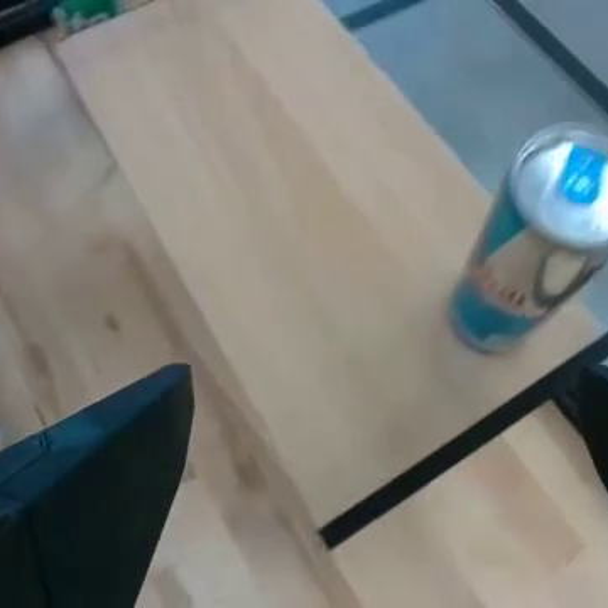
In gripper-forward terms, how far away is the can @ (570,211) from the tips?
Roughly 0.100 m.
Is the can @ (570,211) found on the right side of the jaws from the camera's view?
Yes.
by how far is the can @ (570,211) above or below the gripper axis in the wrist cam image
0.017 m up.
